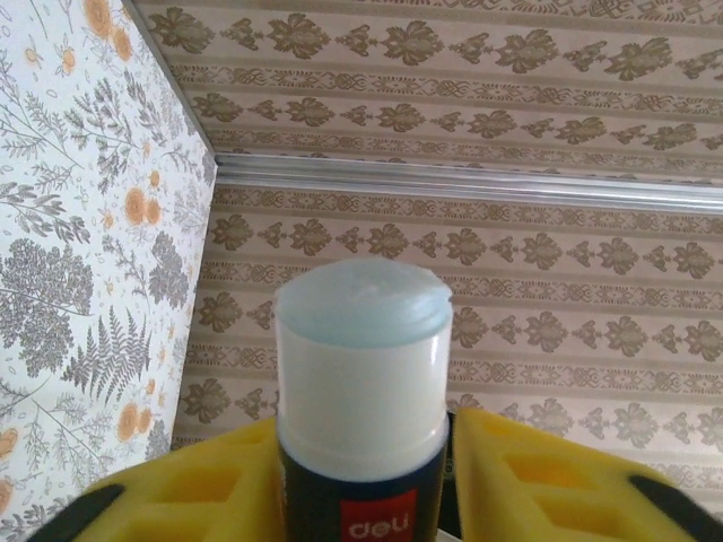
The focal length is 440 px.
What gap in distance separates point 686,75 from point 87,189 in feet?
2.239

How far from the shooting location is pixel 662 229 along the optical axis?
0.787 meters

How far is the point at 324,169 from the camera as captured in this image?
2.555 feet

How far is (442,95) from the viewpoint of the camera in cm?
60.0

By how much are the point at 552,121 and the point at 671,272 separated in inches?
14.46

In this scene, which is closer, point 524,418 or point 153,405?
point 153,405

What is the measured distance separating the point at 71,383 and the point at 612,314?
0.770m

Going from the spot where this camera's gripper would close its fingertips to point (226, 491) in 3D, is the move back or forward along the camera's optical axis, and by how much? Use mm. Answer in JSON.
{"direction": "back", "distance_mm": 22}

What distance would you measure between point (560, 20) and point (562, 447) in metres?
0.534

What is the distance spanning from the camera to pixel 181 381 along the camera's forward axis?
69.1 centimetres

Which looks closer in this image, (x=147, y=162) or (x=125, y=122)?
(x=125, y=122)

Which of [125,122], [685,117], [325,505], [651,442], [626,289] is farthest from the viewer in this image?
[626,289]

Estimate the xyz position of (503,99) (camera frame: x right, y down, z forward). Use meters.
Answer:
(0.189, -0.236, 0.600)

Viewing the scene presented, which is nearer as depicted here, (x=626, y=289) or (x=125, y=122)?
(x=125, y=122)

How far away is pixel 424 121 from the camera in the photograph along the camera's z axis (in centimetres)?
65.7

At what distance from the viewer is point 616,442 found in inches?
27.05

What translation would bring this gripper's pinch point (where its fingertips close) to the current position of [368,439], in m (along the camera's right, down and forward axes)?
(-0.001, -0.012, -0.036)

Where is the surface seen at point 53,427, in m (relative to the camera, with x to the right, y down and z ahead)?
(-0.261, 0.130, 0.364)

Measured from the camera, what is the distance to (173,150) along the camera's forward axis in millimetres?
559

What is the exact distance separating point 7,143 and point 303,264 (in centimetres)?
46.2

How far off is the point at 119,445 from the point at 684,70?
0.785m

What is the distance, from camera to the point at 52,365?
360 mm

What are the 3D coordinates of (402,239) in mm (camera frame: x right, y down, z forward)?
(65, -56, 771)

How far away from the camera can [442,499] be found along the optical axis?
164mm

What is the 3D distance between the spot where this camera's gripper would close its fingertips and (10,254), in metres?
0.336

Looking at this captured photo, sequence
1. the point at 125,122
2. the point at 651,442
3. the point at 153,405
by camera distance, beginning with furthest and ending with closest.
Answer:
the point at 651,442 → the point at 153,405 → the point at 125,122

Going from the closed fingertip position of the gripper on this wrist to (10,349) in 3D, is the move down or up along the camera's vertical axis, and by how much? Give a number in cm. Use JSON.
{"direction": "down", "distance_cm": 2.2}
